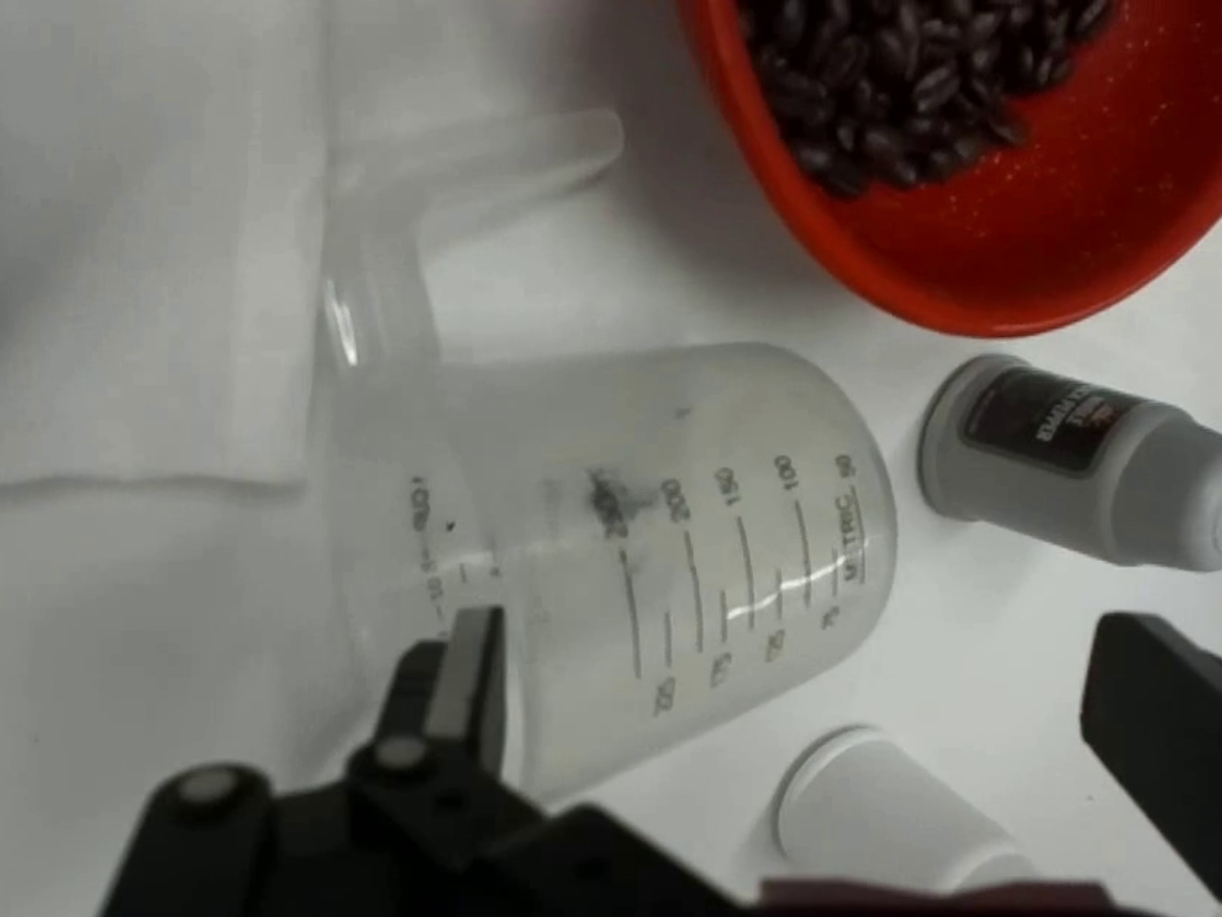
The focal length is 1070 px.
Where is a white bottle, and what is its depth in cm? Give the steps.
Pixel: (897, 818)
Endpoints: (777, 795), (993, 821)
Size in pixels = √((993 - 777)² + (821 - 795)²) = 218 px
True size ≈ 5.6 cm
Depth = focal length · true size / size in pixels = 1070 · 5.6 / 218 = 27.5 cm
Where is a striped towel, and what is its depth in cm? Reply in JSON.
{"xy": [18, 248], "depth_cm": 16.6}
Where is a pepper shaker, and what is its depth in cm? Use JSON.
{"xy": [1091, 459], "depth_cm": 24.4}
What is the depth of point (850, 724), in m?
0.299
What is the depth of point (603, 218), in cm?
21.9
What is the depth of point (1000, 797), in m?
0.340
